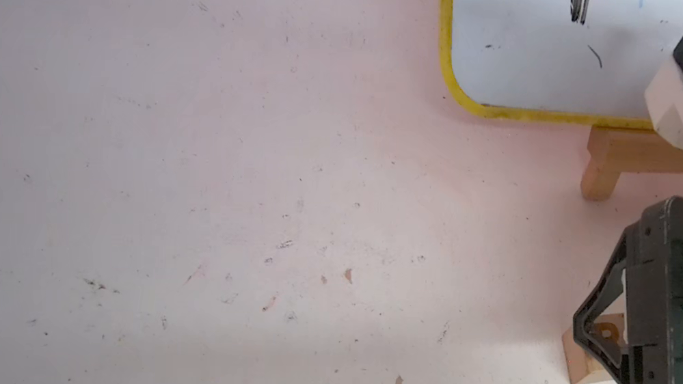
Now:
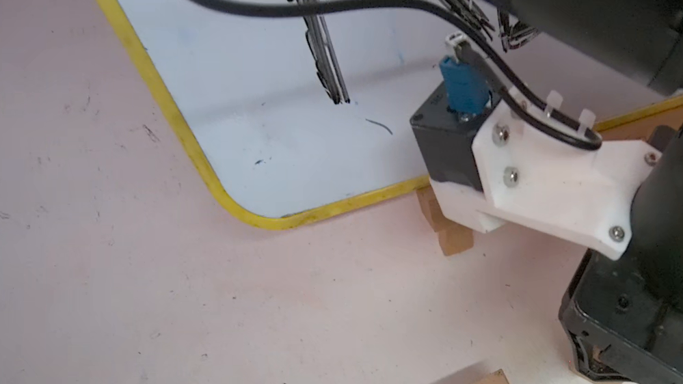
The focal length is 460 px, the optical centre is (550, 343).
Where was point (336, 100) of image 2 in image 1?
[574, 18]
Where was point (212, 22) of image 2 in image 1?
out of view
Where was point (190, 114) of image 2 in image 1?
out of view
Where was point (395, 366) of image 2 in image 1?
[520, 278]
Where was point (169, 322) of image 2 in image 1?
[332, 162]
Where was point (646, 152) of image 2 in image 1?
moved
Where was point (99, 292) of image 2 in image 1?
[275, 110]
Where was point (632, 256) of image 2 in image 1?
moved
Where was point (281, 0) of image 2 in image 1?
out of view
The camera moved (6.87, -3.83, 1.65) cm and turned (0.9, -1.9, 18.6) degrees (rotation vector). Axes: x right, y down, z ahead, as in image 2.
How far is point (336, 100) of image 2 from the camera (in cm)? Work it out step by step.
Same point in image 1: (574, 18)
Lens distortion: small, but non-square pixels can throw off triangulation
Estimated depth ~ 20.8 cm
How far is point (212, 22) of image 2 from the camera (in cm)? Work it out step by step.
Same point in image 1: out of view, so can't triangulate
Estimated depth ~ 17.4 cm
